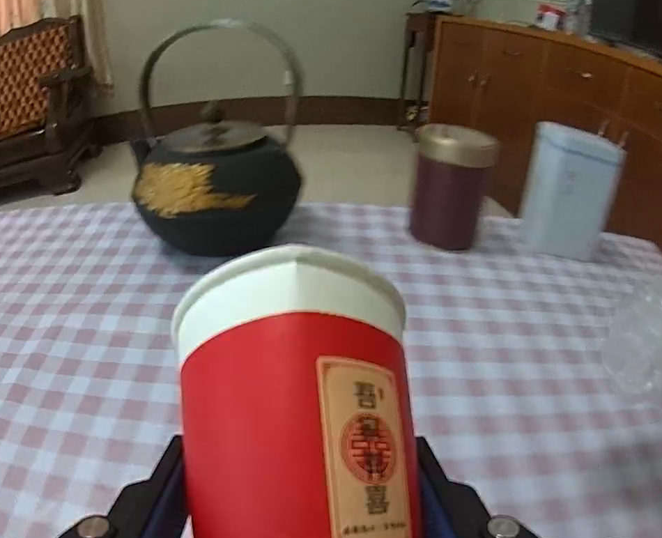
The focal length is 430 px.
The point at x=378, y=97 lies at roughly 2.53 metres from the camera.
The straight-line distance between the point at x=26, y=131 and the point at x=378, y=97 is 1.98 metres.
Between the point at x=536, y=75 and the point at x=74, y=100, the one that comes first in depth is the point at x=536, y=75.
